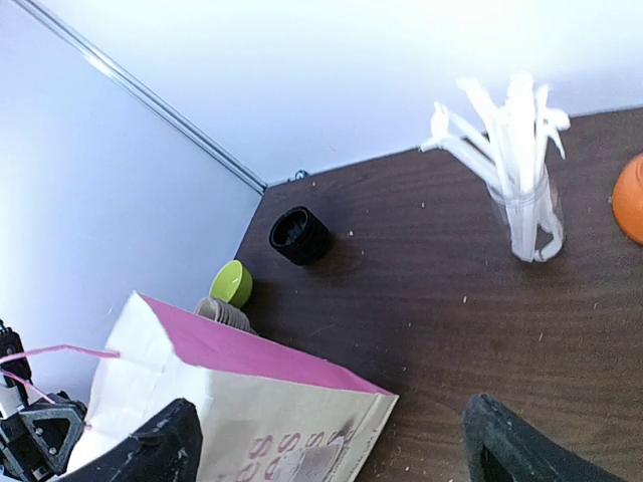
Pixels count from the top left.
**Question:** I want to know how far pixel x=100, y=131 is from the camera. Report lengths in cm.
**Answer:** About 64.9cm from the camera.

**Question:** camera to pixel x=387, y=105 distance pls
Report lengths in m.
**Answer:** Maybe 0.553m.

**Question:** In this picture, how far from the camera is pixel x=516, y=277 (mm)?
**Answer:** I'd estimate 357mm.

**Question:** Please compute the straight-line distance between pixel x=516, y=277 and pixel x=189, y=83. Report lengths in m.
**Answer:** Close to 0.721m.

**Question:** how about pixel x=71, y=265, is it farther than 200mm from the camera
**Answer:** yes

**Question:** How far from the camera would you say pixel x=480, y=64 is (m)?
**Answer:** Looks like 0.411m.

